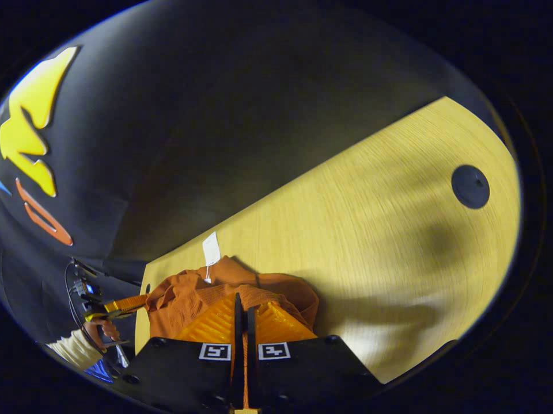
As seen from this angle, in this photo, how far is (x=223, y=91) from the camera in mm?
133

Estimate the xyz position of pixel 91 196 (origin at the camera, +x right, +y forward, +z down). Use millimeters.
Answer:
(-290, 184, -23)

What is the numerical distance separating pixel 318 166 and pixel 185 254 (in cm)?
39.0

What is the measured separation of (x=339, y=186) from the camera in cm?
23.3

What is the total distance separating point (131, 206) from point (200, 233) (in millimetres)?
187

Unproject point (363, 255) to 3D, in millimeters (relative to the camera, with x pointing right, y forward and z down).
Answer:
(90, 170, 54)

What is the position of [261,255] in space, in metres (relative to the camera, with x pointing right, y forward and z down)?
(-0.021, 0.259, 0.080)

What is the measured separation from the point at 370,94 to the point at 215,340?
27.8 cm

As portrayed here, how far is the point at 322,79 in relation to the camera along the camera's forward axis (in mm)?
140

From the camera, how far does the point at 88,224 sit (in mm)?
244

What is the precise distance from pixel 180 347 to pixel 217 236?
324mm

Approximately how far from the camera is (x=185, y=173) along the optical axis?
0.693ft

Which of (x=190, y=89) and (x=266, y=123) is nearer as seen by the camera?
(x=190, y=89)

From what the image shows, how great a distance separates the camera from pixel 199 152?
189 mm

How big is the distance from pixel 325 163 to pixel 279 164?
7.6 cm

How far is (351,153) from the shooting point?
0.243 m

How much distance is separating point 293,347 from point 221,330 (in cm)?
4.0

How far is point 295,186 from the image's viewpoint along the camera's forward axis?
0.286m

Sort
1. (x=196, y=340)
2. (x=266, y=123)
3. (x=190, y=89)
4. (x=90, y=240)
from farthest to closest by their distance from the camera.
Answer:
(x=90, y=240) > (x=266, y=123) > (x=190, y=89) > (x=196, y=340)

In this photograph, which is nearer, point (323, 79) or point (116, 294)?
point (323, 79)

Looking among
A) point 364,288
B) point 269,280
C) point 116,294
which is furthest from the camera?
point 116,294

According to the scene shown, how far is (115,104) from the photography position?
0.099 meters

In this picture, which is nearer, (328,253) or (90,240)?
(328,253)
